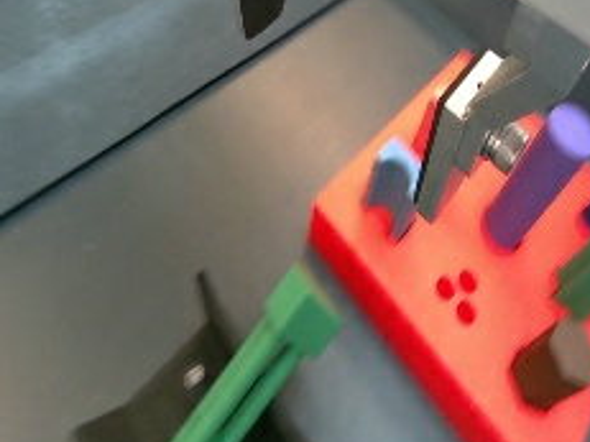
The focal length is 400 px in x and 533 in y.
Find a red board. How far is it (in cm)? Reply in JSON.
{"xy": [455, 307], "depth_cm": 30.8}
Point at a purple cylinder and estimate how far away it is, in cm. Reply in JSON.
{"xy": [568, 136], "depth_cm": 26.1}
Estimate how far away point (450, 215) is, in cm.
34.4
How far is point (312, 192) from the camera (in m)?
0.396
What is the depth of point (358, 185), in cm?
34.7
